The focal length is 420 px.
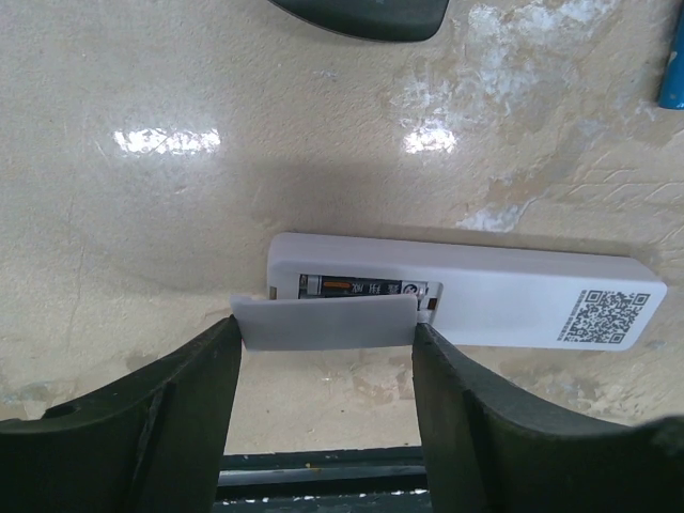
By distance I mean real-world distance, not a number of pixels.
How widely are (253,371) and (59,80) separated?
5.23 inches

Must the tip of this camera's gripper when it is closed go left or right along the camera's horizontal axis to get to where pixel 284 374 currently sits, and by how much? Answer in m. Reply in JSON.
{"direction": "left", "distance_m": 0.022}

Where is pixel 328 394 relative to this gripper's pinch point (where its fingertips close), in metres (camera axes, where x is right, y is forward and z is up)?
(-0.002, 0.056, -0.042)

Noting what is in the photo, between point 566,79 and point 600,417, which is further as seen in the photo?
point 600,417

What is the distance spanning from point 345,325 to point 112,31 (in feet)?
0.367

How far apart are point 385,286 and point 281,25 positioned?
8.8 centimetres

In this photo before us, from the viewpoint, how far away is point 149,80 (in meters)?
0.125

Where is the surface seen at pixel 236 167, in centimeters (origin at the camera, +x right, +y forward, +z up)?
(-3.8, 14.1, 3.1)

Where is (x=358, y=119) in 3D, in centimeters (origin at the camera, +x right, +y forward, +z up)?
(0.3, 13.5, 4.5)

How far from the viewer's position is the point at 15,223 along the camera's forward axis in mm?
147

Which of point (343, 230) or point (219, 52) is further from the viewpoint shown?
point (343, 230)

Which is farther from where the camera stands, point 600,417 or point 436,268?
point 600,417

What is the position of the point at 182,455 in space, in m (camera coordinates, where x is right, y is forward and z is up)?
(-0.037, 0.092, -0.044)

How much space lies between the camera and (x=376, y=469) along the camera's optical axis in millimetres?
246

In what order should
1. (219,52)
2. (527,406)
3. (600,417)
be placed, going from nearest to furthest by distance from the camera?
(527,406) → (219,52) → (600,417)

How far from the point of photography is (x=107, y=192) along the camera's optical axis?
0.143 metres

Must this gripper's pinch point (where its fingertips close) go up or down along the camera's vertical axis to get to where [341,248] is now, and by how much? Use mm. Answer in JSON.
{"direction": "up", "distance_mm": 28}

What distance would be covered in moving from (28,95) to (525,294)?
174 millimetres

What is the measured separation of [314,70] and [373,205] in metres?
0.050

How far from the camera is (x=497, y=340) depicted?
0.161 meters

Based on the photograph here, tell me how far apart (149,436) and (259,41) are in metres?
0.107

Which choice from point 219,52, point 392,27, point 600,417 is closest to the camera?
point 392,27

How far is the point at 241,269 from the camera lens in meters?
0.162

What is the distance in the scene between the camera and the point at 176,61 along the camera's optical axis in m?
0.122

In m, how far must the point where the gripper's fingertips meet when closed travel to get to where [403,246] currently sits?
0.041

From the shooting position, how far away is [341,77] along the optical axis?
0.418 ft

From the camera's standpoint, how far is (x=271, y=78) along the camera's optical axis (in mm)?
127
